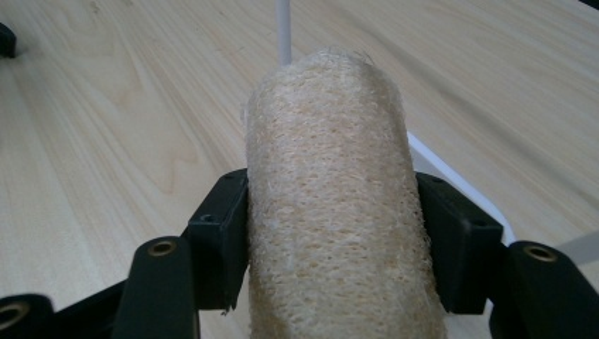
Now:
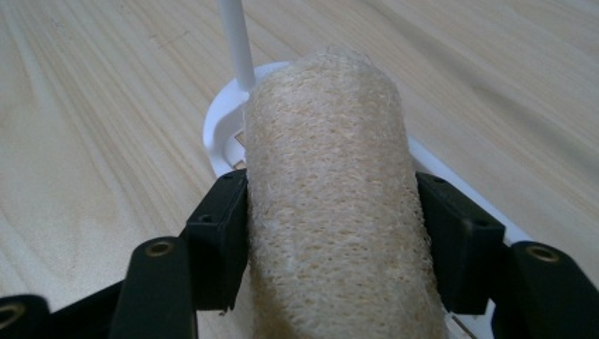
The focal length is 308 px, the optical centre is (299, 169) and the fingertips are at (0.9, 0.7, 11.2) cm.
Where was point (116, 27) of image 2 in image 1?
[193, 43]
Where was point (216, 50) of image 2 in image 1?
[262, 60]
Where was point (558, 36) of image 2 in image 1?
[505, 60]
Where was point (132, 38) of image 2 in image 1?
[204, 50]
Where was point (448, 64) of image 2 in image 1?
[426, 78]
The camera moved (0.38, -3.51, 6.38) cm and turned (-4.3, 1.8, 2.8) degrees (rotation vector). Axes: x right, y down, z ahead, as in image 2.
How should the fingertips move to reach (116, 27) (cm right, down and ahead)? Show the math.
Same point in image 1: (193, 43)
Lens distortion: small
With the camera's turn undone = (193, 43) rotated by (4.3, -1.8, -2.8) degrees = (171, 19)
Shift in x = 171 - 116 = 55 px
Pixels from centre = 171 - 299 = -128 px
Depth = (focal length * move right - pixels from centre * move ahead) / shift = (308 * 0.38 - (-128) * 6.38) / 55 = (117.04 - (-816.64)) / 55 = 933.68 / 55 = 17.0 cm
Right of the camera = (x - centre x) * depth / focal length = (116 - 299) * 17.0 / 308 = -10.1 cm
Down from the camera = (y - centre y) * depth / focal length = (27 - 169) * 17.0 / 308 = -7.8 cm
Offset = (right, down, depth) - fingertips = (-10.1, -7.8, 17.0) - (0.9, 0.7, 11.2) = (-11.0, -8.5, 5.8) cm
Between the fingers? no
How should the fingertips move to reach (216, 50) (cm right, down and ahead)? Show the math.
Same point in image 1: (262, 60)
Lens distortion: small
With the camera's turn undone = (262, 60) rotated by (4.3, -1.8, -2.8) degrees = (245, 35)
Shift in x = 245 - 216 = 29 px
Pixels from centre = 245 - 299 = -54 px
Depth = (focal length * move right - pixels from centre * move ahead) / shift = (308 * 0.38 - (-54) * 6.38) / 29 = (117.04 - (-344.52)) / 29 = 461.56 / 29 = 15.9 cm
Right of the camera = (x - centre x) * depth / focal length = (216 - 299) * 15.9 / 308 = -4.3 cm
Down from the camera = (y - centre y) * depth / focal length = (50 - 169) * 15.9 / 308 = -6.1 cm
Offset = (right, down, depth) - fingertips = (-4.3, -6.1, 15.9) - (0.9, 0.7, 11.2) = (-5.2, -6.8, 4.7) cm
Between the fingers? no
